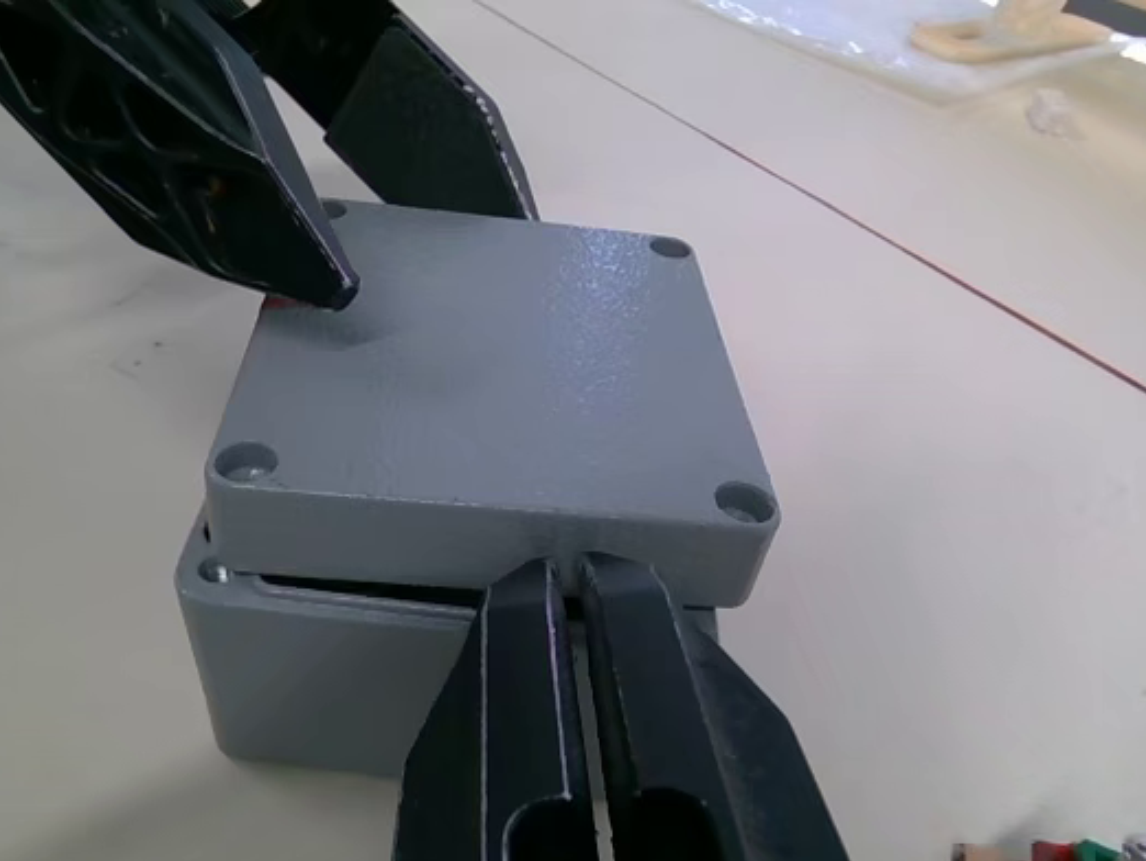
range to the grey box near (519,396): 111 millimeters
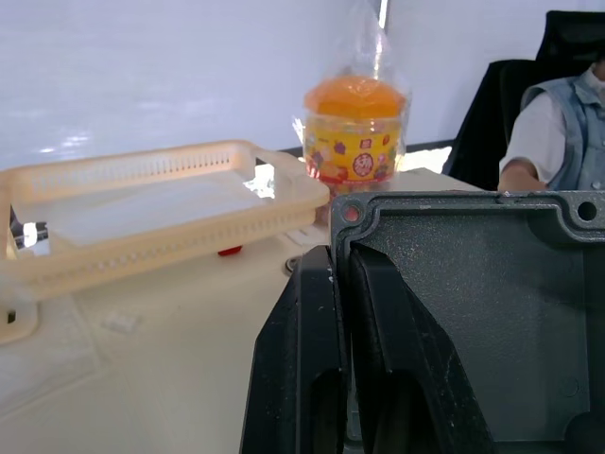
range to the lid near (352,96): 511 millimeters
